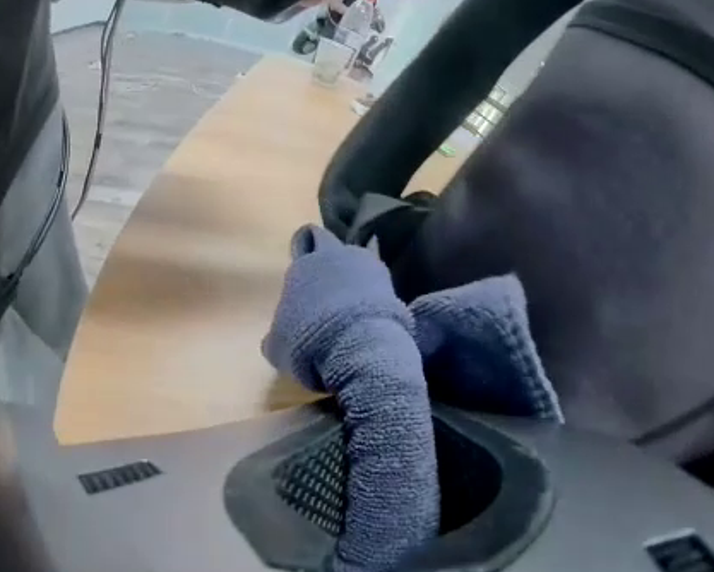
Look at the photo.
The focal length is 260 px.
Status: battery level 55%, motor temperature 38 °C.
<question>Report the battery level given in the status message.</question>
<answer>The battery level is 55%.</answer>
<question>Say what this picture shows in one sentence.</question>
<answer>A close-up view of a twisted blue-grey cloth sticking out of a dark-rimmed opening, with a light wood tabletop behind it.</answer>
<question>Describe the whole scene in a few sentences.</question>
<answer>A bunched and twisted blue-grey cloth pokes up through a dark-rimmed opening in a grey surface at the bottom of the view. Behind it is a light wood tabletop with a clear bottle and a clear cup near its far end, and a large dark shape fills the right side. A grey floor and dark cables are visible on the left.</answer>
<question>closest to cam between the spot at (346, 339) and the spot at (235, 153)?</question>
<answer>The spot at (346, 339).</answer>
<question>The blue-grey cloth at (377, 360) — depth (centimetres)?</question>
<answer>~7.6 centimetres.</answer>
